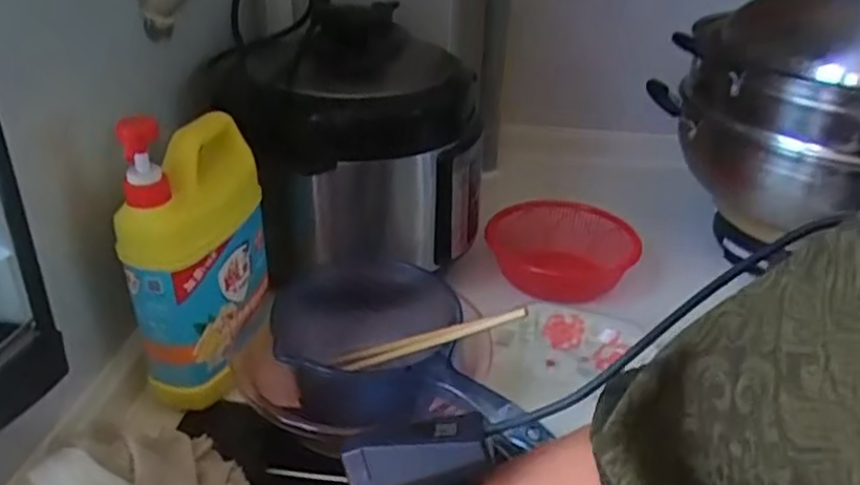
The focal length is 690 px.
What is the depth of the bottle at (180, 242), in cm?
59.3
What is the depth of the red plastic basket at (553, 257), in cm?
80.2
